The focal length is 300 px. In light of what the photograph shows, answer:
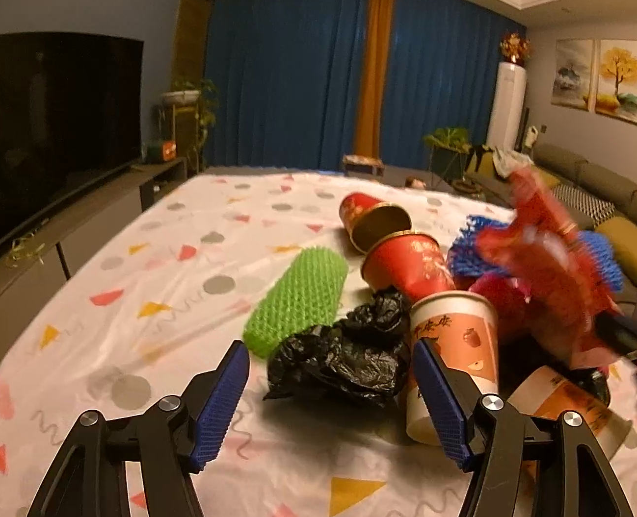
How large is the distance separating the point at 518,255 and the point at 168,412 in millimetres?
177

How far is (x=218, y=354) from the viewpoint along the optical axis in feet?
0.67

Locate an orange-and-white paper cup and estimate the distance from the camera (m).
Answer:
(458, 346), 0.149 m

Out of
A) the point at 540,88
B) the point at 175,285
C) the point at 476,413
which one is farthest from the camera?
the point at 540,88

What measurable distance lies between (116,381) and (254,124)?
3.28 metres

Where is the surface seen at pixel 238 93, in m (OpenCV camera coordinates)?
(-0.880, -1.800, 2.829)

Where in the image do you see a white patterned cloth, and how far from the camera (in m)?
(217,233), 0.391 m

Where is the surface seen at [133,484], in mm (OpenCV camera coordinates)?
(-104, 121, 104)

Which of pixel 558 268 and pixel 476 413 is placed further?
pixel 558 268

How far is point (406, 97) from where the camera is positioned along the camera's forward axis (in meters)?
2.81

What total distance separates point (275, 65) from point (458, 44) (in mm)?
2038

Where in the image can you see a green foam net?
[296,296]

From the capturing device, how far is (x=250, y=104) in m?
2.89

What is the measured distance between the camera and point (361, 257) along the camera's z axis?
1.117 ft

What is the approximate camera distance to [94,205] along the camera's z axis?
1.16m

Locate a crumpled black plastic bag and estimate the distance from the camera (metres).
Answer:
[340,356], 0.151 metres

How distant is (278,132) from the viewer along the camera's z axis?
303.7 centimetres

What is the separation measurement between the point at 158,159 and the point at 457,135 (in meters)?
1.84

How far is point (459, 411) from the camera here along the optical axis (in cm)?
6.8

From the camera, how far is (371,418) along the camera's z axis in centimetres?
16.6

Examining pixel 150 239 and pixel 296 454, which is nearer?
pixel 296 454
